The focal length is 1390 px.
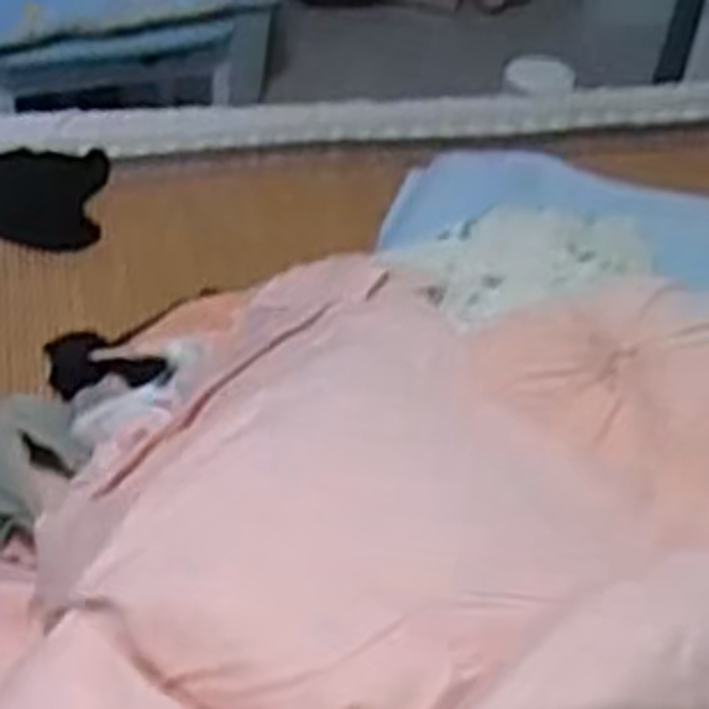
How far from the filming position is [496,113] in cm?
190.1

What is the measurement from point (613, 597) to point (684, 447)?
0.369 meters

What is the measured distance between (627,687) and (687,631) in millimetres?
60

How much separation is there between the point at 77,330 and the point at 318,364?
0.554 meters

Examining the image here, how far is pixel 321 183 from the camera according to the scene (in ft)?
5.695

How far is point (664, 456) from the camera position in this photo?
1.090m

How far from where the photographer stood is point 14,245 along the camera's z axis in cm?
161.3

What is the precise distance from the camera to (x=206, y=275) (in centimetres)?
161.0

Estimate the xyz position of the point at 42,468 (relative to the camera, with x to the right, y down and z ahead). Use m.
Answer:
(-0.263, 0.095, 1.149)

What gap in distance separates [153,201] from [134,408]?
1.748ft

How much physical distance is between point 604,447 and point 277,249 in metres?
0.617

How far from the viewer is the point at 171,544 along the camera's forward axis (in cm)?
87.0

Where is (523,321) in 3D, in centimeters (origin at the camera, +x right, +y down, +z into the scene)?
(13.4, -2.5, 115.6)

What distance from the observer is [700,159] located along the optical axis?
186.0 cm

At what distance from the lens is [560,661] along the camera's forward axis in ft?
2.268

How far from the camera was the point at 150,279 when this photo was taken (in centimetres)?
158.8

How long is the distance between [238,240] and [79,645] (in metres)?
0.905

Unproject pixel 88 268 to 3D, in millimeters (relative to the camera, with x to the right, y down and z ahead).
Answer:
(-307, -100, 1598)
